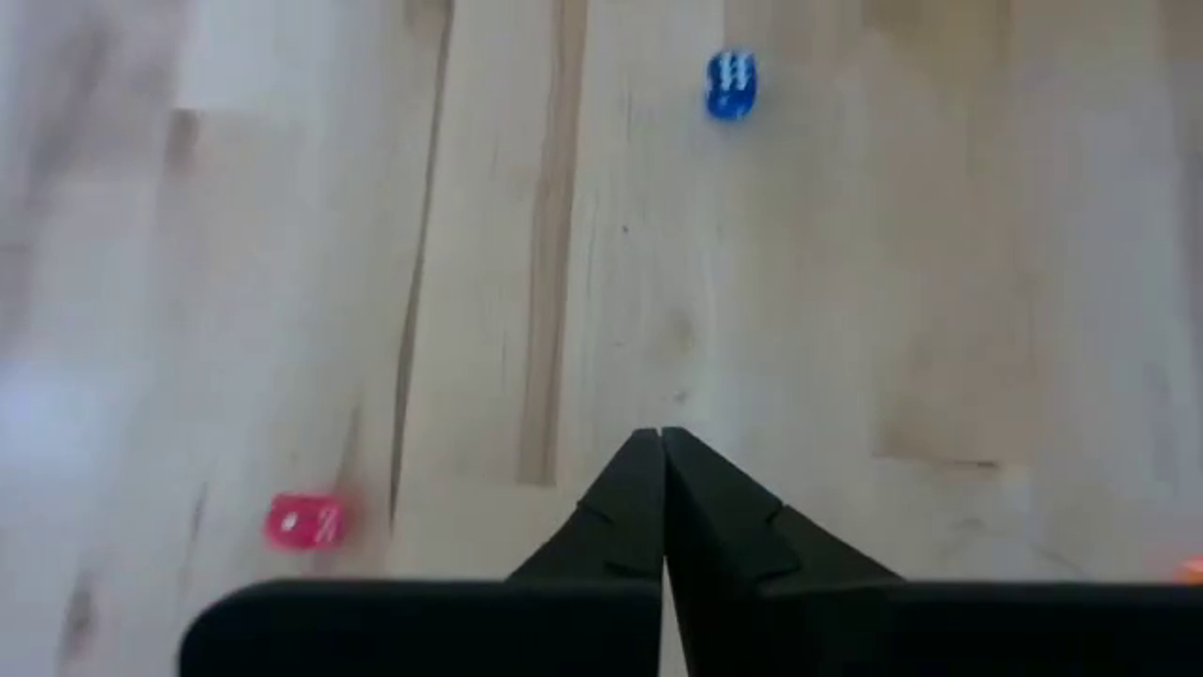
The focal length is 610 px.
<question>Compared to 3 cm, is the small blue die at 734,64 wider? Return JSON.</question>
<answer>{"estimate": false}</answer>
